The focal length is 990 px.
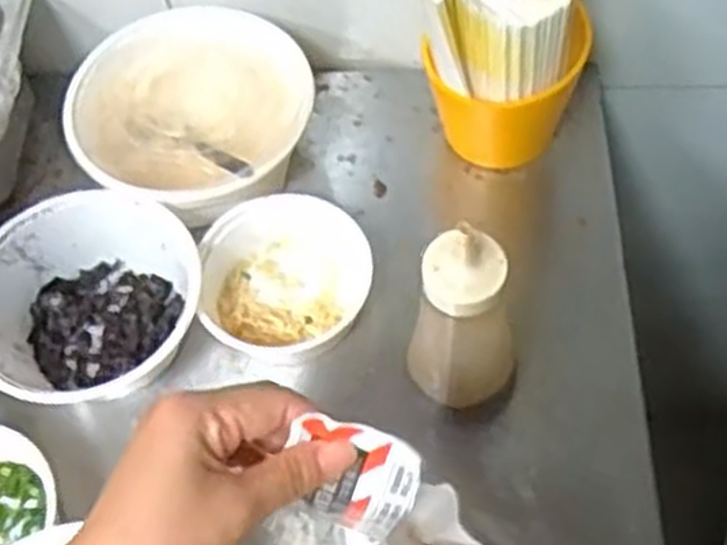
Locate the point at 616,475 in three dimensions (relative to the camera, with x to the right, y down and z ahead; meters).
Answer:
(0.161, 0.129, 0.621)

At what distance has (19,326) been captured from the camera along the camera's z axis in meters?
0.680

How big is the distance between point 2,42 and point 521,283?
1.300 ft

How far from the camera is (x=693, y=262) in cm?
106.5

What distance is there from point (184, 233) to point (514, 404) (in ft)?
0.815

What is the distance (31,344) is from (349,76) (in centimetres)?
31.3

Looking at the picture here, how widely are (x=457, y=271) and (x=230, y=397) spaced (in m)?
0.151

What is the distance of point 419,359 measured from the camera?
0.580m

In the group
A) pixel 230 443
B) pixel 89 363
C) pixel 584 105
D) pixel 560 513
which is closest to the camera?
pixel 230 443

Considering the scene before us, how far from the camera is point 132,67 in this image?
0.726 metres

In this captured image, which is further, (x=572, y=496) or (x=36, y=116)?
(x=36, y=116)

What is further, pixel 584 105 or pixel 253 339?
pixel 584 105

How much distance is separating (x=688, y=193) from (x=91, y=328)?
24.27 inches

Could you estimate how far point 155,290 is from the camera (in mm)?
698

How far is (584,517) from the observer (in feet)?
2.003

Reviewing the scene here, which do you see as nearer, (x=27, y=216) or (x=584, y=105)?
(x=27, y=216)

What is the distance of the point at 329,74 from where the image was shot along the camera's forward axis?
2.618 feet

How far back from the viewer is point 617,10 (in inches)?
28.64

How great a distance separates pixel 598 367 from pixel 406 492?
0.271 m

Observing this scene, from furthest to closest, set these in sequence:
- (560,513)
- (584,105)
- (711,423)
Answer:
(711,423), (584,105), (560,513)

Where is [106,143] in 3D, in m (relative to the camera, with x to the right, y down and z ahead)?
(-0.183, -0.093, 0.728)

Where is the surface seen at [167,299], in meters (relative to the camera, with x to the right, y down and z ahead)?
(-0.132, 0.018, 0.693)

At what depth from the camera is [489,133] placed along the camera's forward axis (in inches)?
28.62
